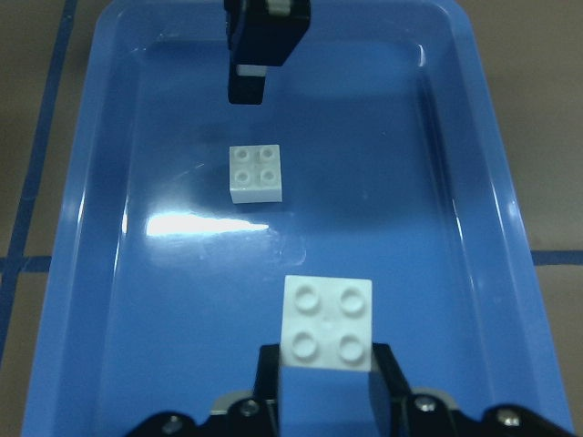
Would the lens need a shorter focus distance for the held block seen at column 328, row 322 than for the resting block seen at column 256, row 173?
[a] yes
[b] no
[a] yes
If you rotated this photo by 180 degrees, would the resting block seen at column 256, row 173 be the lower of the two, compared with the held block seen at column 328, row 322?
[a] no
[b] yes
[b] yes
